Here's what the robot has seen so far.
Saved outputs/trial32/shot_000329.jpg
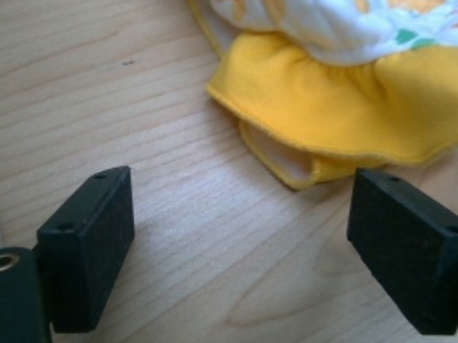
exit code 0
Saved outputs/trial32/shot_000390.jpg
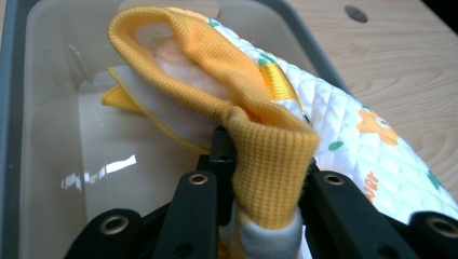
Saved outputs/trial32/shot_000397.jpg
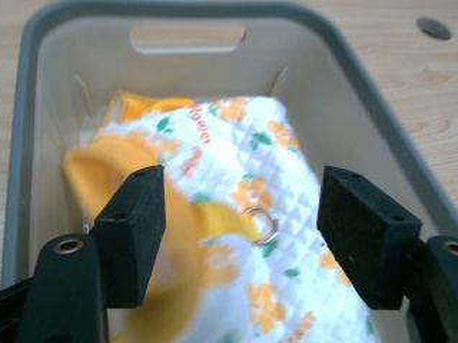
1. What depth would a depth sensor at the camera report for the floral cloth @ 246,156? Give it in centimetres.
21 cm
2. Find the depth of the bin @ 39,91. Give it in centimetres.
16 cm
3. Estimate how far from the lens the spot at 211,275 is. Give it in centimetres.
15 cm
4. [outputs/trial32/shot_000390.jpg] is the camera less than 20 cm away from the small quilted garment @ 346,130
Yes
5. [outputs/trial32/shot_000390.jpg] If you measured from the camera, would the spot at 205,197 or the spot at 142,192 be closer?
The spot at 205,197
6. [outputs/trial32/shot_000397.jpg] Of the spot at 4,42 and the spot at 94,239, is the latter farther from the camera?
No
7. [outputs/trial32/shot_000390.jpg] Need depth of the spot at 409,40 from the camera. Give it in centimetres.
43 cm
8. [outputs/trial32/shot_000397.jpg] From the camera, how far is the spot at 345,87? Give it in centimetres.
21 cm
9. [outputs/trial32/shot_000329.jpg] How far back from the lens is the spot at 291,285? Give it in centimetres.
10 cm
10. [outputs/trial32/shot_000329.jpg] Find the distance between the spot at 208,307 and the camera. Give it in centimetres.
10 cm
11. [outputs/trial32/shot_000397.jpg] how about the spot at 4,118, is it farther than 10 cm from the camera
Yes
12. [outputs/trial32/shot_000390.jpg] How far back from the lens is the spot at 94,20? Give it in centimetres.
18 cm
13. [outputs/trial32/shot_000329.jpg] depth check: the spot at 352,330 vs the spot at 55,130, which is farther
The spot at 55,130
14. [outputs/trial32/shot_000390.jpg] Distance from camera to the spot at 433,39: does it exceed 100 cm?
No
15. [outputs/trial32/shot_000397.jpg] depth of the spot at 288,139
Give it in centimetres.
22 cm
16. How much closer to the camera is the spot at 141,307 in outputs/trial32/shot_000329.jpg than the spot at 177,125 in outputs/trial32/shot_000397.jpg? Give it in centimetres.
11 cm
